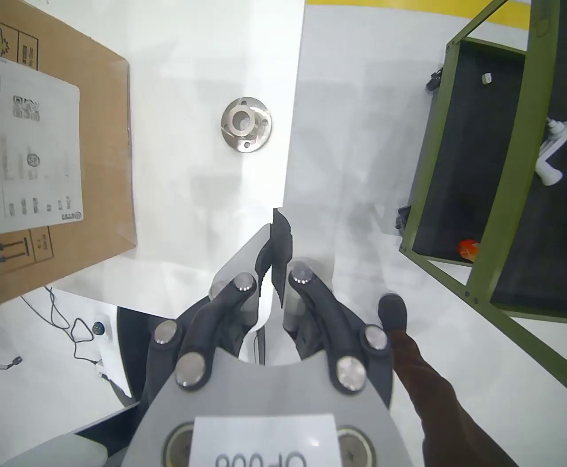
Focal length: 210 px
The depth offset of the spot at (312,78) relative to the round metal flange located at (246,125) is 52.6 cm.
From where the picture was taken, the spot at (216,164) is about 24.6 cm away.
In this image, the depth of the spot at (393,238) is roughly 80.6 cm.
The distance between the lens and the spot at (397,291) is 84.5 cm.
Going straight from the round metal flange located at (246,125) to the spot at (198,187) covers 9.5 cm.
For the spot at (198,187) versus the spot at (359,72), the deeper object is the spot at (359,72).
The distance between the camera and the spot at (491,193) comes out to 61.8 cm.
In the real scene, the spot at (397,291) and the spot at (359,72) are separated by 83.8 cm, point to point.
